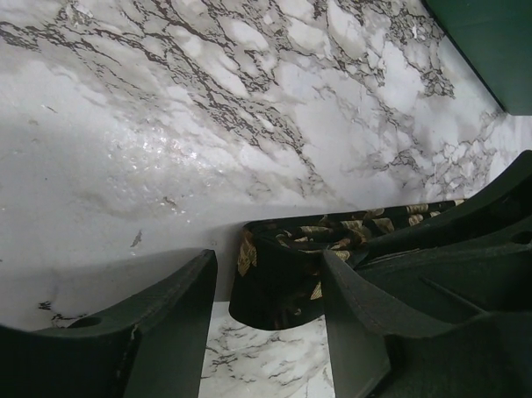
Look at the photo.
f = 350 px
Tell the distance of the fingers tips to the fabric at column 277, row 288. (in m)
Approx. 0.014 m
